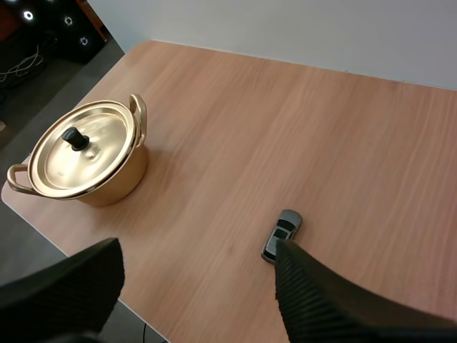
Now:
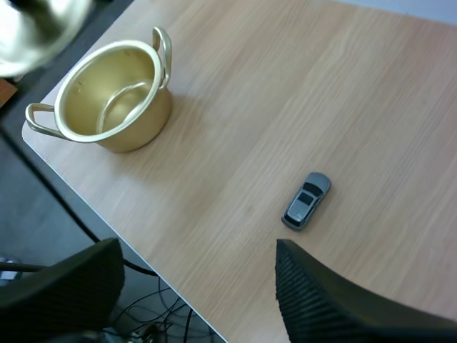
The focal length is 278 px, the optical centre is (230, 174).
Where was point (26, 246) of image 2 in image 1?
out of view
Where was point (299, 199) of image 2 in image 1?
[275, 235]
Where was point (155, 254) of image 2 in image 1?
[143, 304]
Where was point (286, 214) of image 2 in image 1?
[265, 250]
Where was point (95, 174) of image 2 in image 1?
[79, 229]
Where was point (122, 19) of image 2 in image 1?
[101, 84]
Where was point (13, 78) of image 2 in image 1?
out of view
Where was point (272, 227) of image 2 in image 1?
[253, 264]
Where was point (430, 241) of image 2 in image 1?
[393, 262]
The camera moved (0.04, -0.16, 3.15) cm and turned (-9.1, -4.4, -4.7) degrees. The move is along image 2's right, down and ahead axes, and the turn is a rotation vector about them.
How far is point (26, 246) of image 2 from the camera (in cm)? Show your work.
Match in image 1: out of view, so can't triangulate
Depth by eye ≈ 135.9 cm
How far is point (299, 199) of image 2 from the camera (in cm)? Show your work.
Match in image 1: (275, 235)
Lens distortion: small
With the camera's turn undone = (275, 235) rotated by (9.1, 4.4, 4.7) degrees = (293, 195)
Shift in x = 293 - 299 = -6 px, too small to triangulate
Depth by eye ≈ 28.3 cm
